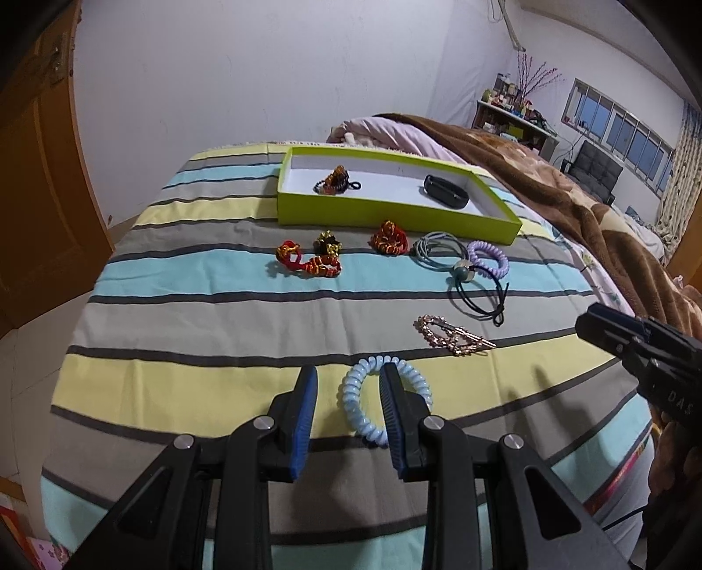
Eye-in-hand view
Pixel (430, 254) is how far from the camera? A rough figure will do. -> About 24 cm.
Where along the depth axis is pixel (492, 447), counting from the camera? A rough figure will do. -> About 6 cm.
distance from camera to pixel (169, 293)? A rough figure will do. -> About 17 cm.
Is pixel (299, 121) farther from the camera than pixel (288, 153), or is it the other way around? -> Pixel (299, 121).
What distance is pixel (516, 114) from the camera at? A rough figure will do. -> About 155 cm.
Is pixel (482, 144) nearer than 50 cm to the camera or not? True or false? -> False.
